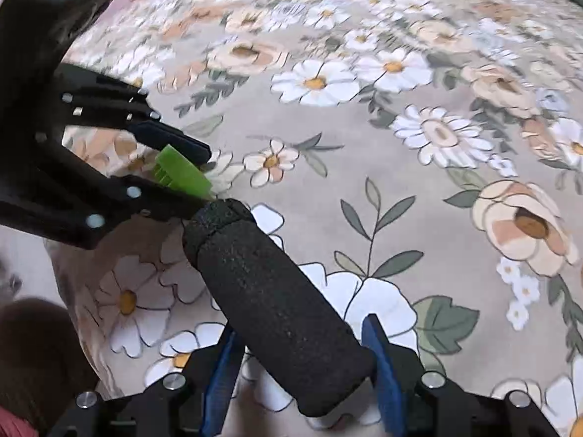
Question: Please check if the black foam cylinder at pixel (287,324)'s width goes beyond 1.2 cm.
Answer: Yes.

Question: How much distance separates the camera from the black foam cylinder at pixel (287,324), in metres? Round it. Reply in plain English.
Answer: Relative to the camera, the black foam cylinder at pixel (287,324) sits at a depth of 0.09 m.

